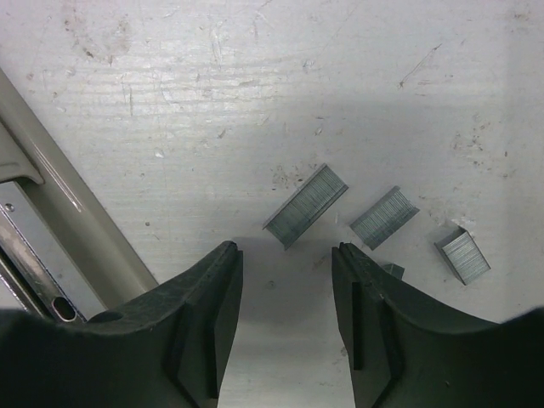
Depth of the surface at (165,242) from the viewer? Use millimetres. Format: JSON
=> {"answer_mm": 153}
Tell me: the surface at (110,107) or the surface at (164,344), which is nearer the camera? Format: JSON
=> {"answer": "surface at (164,344)"}
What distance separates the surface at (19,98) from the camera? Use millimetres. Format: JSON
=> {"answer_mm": 141}
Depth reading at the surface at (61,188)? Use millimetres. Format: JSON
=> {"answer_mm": 141}
